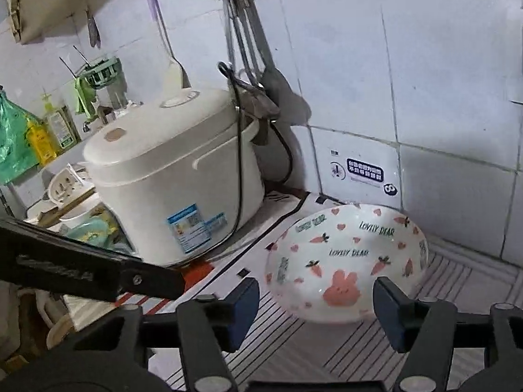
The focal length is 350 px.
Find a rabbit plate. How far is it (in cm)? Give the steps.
Pixel: (346, 262)
Opposite edges: (272, 296), (421, 230)
Size in the image = √((421 − 272)² + (296 − 230)²) = 163 px
Real size ≈ 20.0 cm
Distance from the camera = focal length × real size / size in the image = 350 × 20.0 / 163 = 42.9 cm
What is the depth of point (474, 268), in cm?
38.7
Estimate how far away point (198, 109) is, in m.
0.446
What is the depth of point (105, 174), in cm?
39.1
